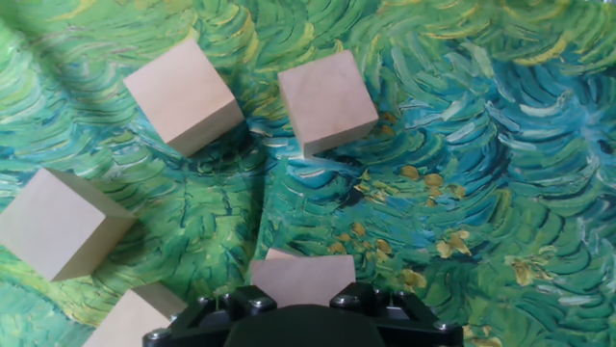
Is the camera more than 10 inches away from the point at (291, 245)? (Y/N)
Y
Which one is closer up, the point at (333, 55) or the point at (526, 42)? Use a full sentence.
Of the point at (333, 55) and the point at (526, 42), the lower depth value goes to the point at (333, 55).
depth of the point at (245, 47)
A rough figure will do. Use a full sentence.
The camera sees the point at (245, 47) at a depth of 15 inches.
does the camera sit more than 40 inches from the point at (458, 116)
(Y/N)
N
